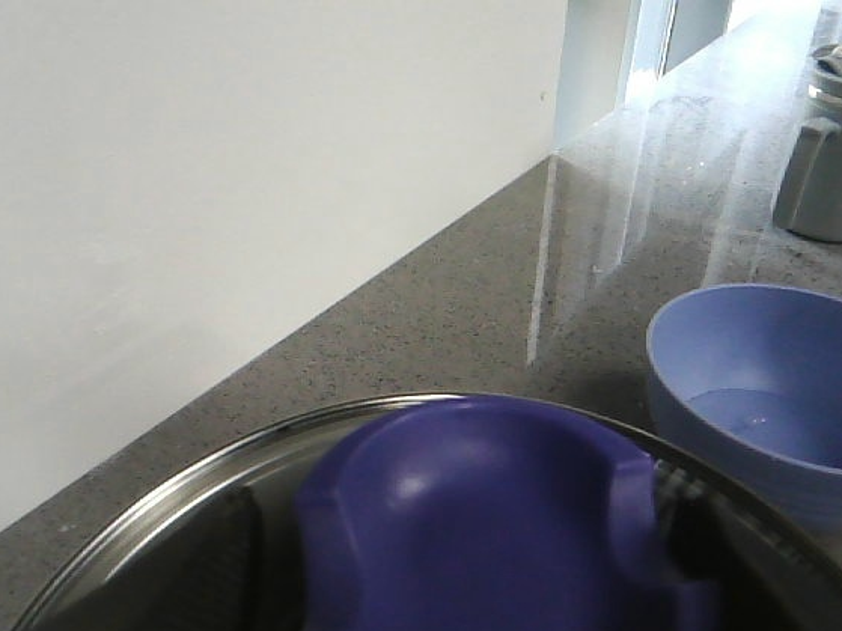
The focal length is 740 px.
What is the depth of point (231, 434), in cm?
39.1
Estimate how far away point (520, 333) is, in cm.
48.8
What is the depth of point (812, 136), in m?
0.57
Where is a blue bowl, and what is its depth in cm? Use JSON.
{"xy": [494, 583], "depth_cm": 11.1}
